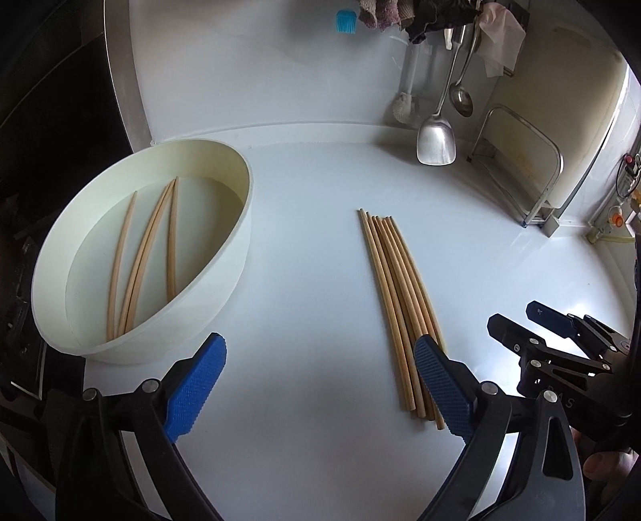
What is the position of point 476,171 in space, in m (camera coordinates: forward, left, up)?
(0.430, -0.342, 0.211)

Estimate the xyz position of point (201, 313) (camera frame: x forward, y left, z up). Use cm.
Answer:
(17.0, 9.0, -3.4)

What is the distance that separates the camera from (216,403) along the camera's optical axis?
0.552 ft

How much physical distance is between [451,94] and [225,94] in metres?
0.389

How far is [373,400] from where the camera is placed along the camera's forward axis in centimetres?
18.1

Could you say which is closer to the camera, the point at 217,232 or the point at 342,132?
the point at 217,232

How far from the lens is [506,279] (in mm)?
264

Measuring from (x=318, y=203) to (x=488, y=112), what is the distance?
0.424 m

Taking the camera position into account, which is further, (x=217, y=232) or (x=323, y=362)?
(x=217, y=232)

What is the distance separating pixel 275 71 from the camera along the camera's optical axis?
12.03 inches

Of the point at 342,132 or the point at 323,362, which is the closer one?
the point at 323,362

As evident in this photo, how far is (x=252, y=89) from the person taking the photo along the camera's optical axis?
12.81 inches

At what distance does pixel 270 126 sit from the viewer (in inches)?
14.92

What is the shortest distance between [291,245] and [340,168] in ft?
0.578

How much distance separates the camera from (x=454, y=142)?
1.224 ft

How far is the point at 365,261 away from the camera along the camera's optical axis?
264mm

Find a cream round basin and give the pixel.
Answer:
[240, 241]

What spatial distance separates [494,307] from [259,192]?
0.340 meters
